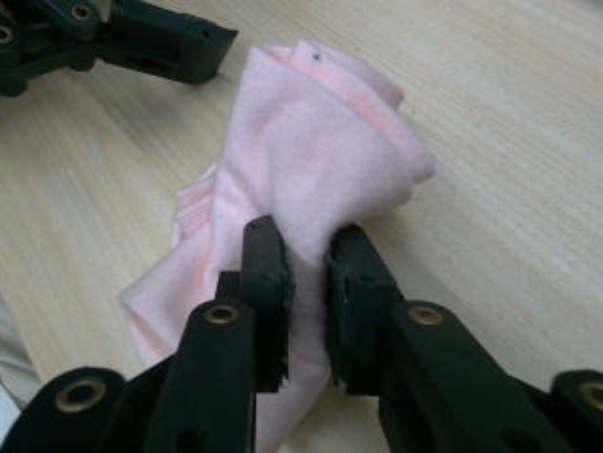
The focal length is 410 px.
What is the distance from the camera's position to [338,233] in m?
0.09

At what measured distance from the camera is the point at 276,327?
0.237 feet

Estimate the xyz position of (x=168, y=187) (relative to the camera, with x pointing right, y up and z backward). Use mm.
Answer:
(-46, 13, -140)

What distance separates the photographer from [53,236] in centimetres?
14.4

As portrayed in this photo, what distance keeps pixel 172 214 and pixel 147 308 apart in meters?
0.05

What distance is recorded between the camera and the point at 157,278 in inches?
3.92

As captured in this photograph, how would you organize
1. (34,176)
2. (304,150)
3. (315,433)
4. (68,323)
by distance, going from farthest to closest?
(34,176) > (68,323) > (315,433) > (304,150)

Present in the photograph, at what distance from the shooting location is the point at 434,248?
4.54 inches

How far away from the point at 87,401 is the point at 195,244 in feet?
0.18

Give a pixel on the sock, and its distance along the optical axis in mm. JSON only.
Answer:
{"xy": [309, 178], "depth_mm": 87}

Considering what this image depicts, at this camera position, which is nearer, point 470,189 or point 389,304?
point 389,304

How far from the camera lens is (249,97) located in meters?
0.09

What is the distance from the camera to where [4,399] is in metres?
0.18

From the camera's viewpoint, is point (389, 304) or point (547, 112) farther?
point (547, 112)

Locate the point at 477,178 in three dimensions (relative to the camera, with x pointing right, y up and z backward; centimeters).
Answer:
(4.9, 1.3, -11.9)

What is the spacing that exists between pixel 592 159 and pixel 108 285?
0.484 feet

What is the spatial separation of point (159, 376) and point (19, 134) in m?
0.15

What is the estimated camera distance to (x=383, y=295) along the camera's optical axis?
7.2 cm
